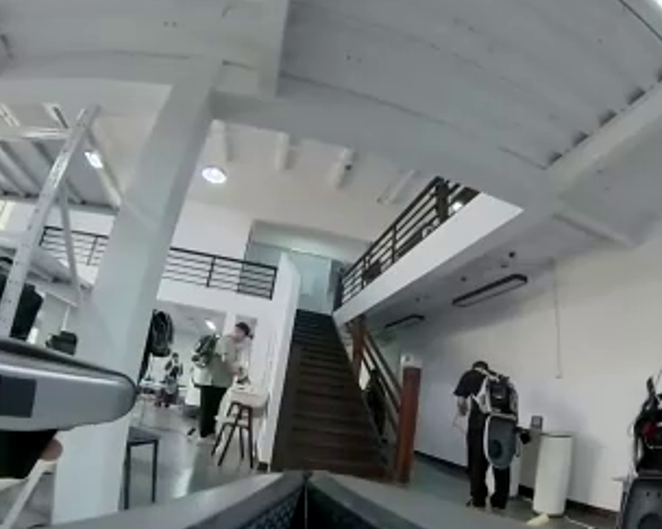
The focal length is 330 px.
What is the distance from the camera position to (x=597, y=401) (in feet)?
7.776

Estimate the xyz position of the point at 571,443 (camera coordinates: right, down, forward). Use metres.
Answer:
(2.161, 1.488, 2.253)

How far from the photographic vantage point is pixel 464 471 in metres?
3.598

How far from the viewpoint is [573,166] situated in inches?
77.06

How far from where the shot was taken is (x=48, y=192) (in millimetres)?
869

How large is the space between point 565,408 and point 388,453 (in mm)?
2008

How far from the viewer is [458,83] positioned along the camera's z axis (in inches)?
70.07

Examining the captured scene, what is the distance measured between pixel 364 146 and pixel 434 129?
48.1 centimetres

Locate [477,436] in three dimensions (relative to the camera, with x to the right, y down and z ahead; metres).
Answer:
(1.317, 1.470, 2.487)

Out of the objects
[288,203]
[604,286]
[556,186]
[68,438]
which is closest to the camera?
[68,438]

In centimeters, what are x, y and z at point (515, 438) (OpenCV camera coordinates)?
(162.7, 145.6, 237.9)

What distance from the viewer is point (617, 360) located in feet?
7.634

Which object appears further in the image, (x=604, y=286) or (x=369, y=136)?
(x=604, y=286)

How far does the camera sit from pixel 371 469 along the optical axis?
309.5 cm

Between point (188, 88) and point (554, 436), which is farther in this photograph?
point (554, 436)

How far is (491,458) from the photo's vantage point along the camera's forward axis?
230.7 centimetres

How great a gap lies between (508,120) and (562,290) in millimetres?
2159

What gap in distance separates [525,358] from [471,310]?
1.221 meters

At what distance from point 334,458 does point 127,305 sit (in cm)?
285.0

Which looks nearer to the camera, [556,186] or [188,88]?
[188,88]

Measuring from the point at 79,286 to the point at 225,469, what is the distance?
227.1 centimetres

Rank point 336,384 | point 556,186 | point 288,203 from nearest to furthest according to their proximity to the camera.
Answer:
point 556,186 → point 336,384 → point 288,203

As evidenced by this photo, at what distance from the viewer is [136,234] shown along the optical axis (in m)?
1.329
